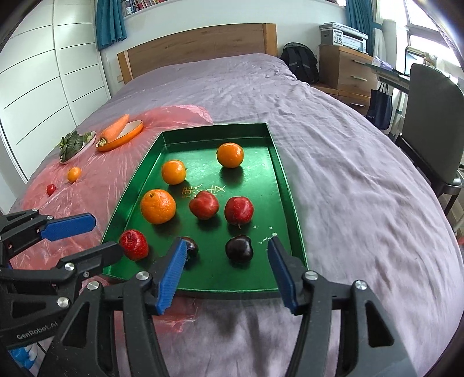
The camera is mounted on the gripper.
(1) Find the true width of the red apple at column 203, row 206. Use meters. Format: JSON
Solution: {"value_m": 0.031}
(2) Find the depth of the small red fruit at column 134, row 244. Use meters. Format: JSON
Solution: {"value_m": 0.168}
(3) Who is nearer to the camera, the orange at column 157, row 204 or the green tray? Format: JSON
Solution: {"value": "green tray"}
